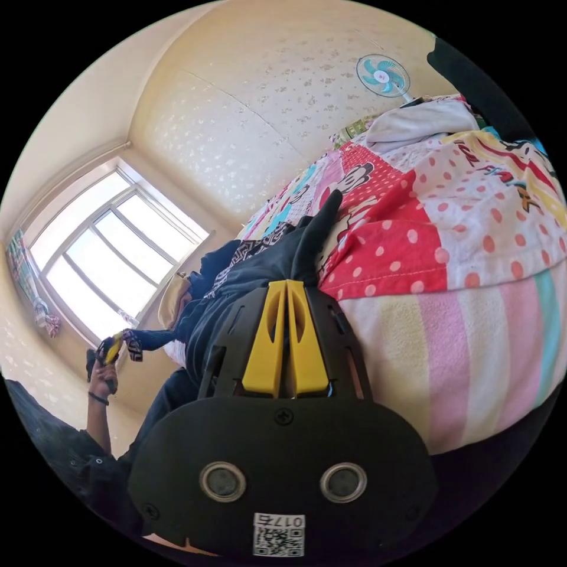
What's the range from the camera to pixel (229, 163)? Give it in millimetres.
1407 mm.
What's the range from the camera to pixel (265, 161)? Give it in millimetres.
1331 mm.
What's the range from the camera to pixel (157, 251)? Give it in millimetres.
1552 mm.
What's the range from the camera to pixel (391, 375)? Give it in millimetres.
67 mm.
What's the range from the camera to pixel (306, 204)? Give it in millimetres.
480 mm.
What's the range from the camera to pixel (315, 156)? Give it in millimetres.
1190 mm.
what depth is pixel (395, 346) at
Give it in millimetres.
70 mm.
